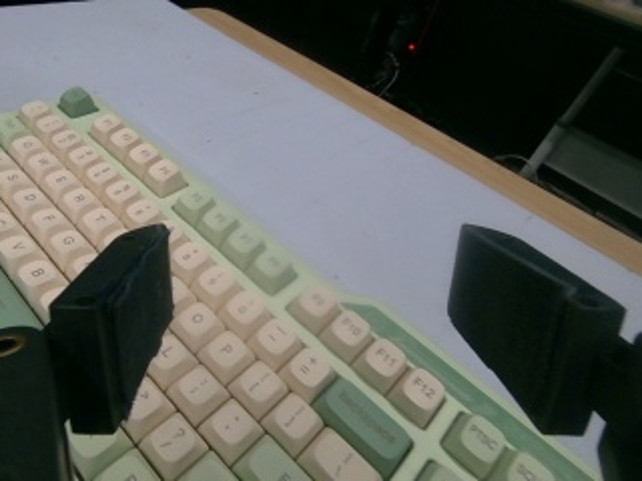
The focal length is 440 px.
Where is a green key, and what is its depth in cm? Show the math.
Pixel: (352, 415)
Edge pixels: (349, 442), (378, 409)
Span in pixels = sqrt((378 - 349)**2 + (442 - 409)**2) = 44 px
Real span ~ 1.7 cm
Depth = focal length * real span / span in pixels = 440 * 1.7 / 44 = 17.0 cm
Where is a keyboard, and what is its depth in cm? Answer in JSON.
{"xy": [299, 389], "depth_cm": 17.2}
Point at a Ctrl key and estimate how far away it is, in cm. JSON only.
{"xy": [472, 441], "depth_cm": 16.3}
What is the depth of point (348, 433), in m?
0.162
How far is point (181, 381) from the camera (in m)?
0.165
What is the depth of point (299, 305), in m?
0.197
